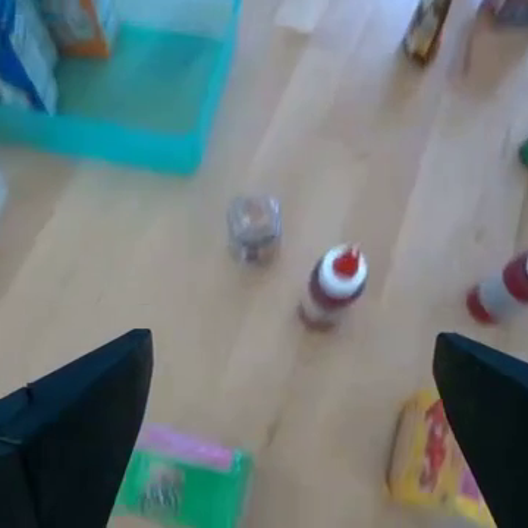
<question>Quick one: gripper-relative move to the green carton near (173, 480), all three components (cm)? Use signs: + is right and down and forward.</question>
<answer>[-4.5, 11.1, 7.6]</answer>
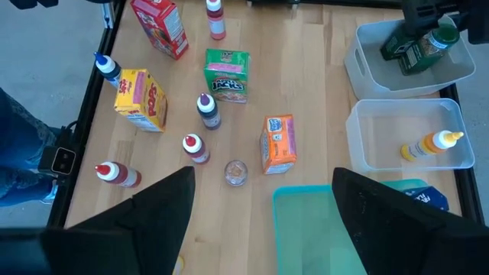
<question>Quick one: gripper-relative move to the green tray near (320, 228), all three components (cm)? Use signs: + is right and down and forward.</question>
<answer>[12.6, 25.2, 25.7]</answer>
